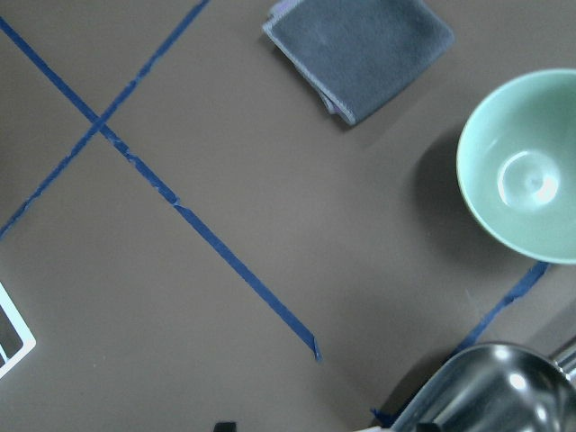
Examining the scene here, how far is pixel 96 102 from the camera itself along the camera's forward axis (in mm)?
439

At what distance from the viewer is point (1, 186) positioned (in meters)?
0.446

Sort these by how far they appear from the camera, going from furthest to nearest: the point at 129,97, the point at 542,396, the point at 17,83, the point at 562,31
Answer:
the point at 17,83 → the point at 129,97 → the point at 562,31 → the point at 542,396

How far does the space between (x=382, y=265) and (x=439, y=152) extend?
0.109 meters

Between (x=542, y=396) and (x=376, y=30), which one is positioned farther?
(x=376, y=30)

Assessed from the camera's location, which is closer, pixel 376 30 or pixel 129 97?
pixel 376 30

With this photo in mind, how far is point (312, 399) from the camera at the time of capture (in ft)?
1.139

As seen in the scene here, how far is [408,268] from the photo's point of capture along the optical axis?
348mm

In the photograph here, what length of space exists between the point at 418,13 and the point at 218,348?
343 mm

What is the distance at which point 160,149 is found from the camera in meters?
0.414

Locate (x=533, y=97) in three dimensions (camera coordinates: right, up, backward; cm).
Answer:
(17.7, 8.5, -30.1)

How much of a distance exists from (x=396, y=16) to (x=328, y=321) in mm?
274

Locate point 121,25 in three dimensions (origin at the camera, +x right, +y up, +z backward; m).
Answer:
(-0.181, 0.204, -0.447)

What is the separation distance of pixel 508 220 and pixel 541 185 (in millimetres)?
38

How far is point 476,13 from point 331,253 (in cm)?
24.9

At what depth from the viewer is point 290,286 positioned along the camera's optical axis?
0.366 m

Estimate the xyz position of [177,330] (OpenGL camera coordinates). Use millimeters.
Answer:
(-102, -106, -380)

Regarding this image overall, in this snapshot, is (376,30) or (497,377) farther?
(376,30)

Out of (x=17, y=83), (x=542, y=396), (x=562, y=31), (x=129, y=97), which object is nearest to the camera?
(x=542, y=396)

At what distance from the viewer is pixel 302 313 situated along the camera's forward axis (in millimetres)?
360

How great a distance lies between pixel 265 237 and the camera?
37.8 cm

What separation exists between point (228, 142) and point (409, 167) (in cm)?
17.1

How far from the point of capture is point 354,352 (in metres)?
0.347
